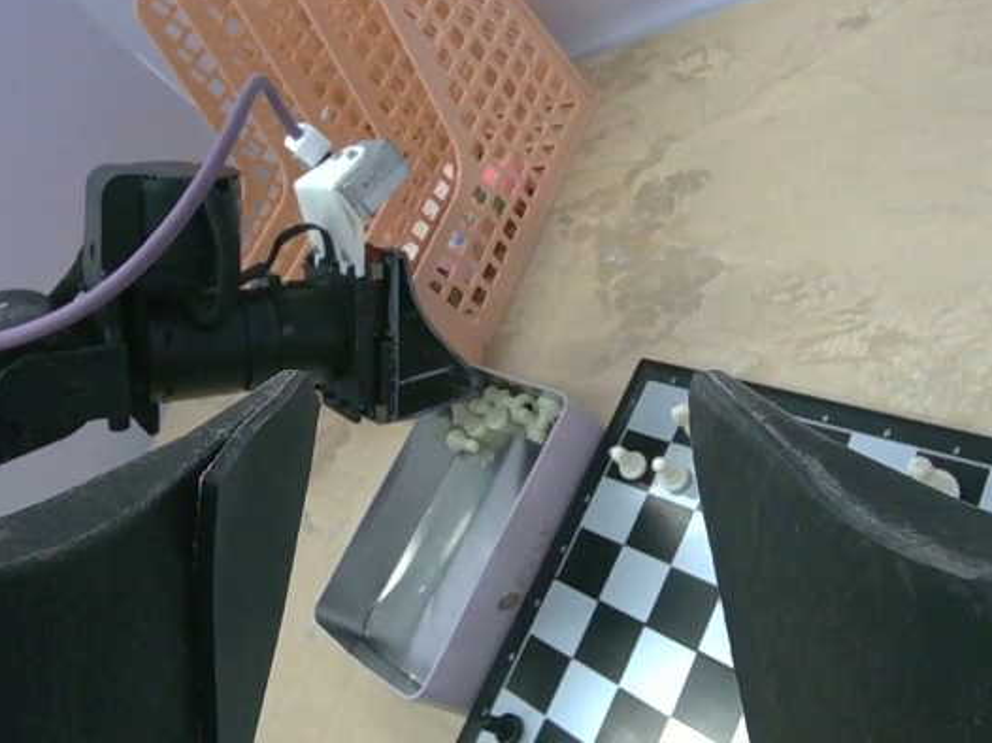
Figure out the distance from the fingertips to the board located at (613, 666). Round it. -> 0.32 m
